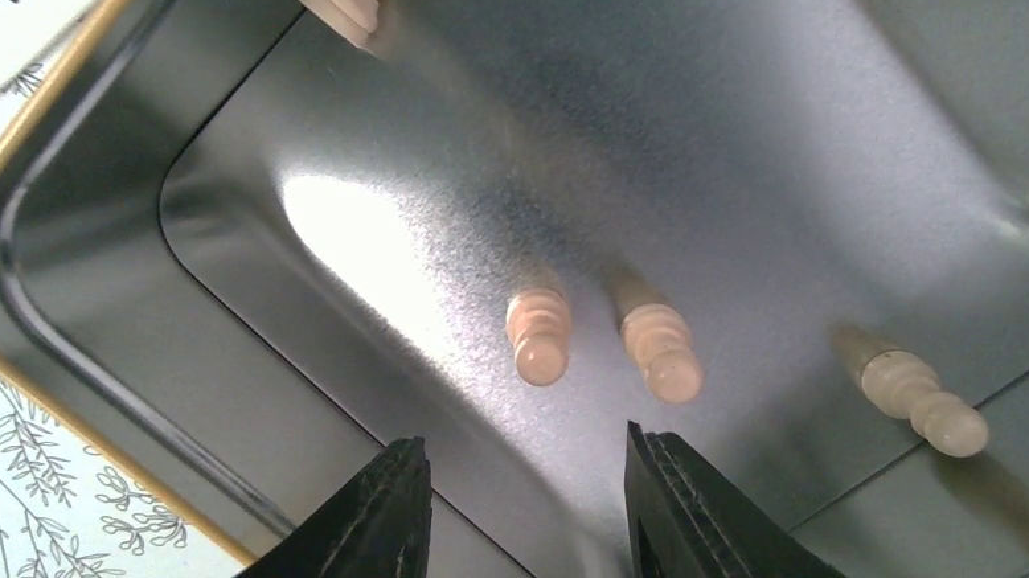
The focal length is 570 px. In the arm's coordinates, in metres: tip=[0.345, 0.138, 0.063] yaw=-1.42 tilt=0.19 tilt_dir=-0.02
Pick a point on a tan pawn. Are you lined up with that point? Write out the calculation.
Tan pawn: pixel (540, 319)
Spot straight below the gripper: (537, 397)
Gap right in the picture ≈ 0.001 m
Gap up in the picture ≈ 0.012 m
Picture right, in the arm's axes = (cos(yaw), sin(yaw)) = (cos(-1.42), sin(-1.42)) = (0.150, -0.989)
Picture up, in the arm's axes = (-sin(yaw), cos(yaw)) = (0.989, 0.150)
Move = gap right · picture right + gap up · picture up = 0.001 · (0.150, -0.989) + 0.012 · (0.989, 0.150) = (0.012, 0.001) m
New position = tip + move = (0.345, 0.138) + (0.012, 0.001) = (0.357, 0.139) m
Length of the move = √(0.012² + 0.001²) = 0.012 m
Lined up (within 0.02 m)? 0.012 < 0.02, so yes
